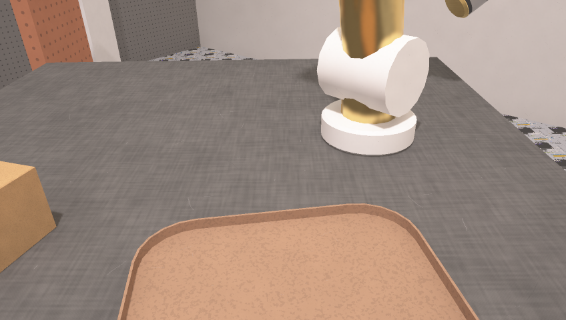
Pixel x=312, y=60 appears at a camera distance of 920 mm.
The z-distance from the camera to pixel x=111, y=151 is 560 mm.
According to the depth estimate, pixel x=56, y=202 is 459 mm from the camera.
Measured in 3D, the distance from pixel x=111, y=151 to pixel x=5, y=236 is 211 mm.
